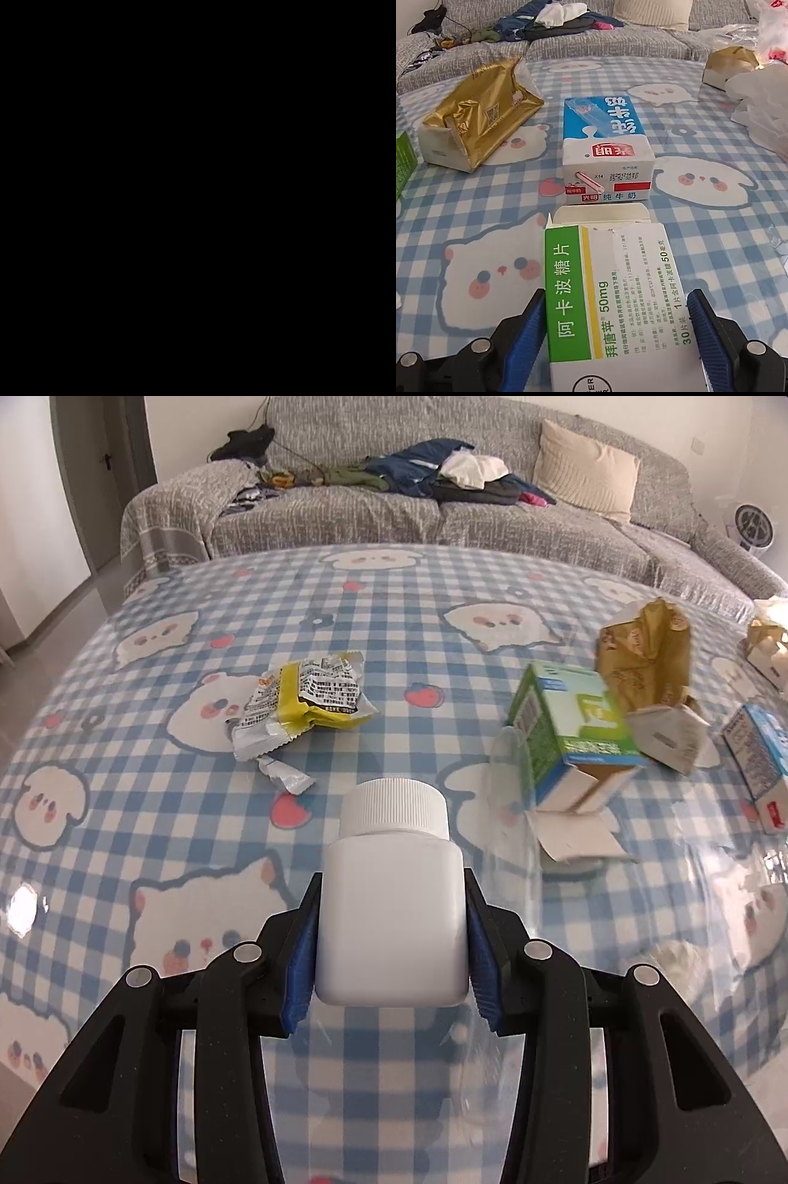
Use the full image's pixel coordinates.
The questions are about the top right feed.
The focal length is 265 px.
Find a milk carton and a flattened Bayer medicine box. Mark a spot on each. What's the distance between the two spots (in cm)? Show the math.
Milk carton: pixel (605, 151), depth ≈ 17.9 cm
Flattened Bayer medicine box: pixel (617, 318), depth ≈ 10.4 cm
Gap in the image plane ≈ 9.1 cm
Depth gap = 17.9 - 10.4 = 7.5 cm
Distance = √(gap in the image plane² + depth gap²) = √(9.1² + 7.5²) = 11.8 cm
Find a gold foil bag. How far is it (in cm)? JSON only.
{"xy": [482, 111], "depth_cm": 23.1}
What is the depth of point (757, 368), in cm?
6.2
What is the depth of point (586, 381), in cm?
8.8
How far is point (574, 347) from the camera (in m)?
0.095
